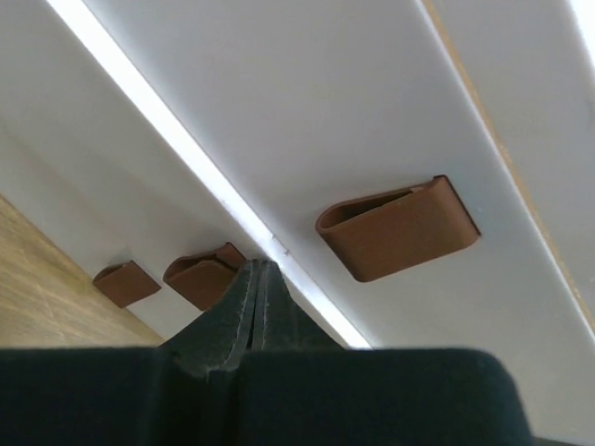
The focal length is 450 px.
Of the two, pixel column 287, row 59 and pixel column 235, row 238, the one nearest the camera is pixel column 287, row 59.
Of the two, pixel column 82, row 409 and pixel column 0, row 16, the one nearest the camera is pixel column 82, row 409.
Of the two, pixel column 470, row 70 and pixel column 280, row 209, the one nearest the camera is pixel column 470, row 70.
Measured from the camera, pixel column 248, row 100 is 0.108 metres away.
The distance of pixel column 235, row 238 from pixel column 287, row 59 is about 0.069 metres.
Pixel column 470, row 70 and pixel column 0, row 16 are 0.125 metres apart.
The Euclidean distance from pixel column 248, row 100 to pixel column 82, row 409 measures 0.089 metres.
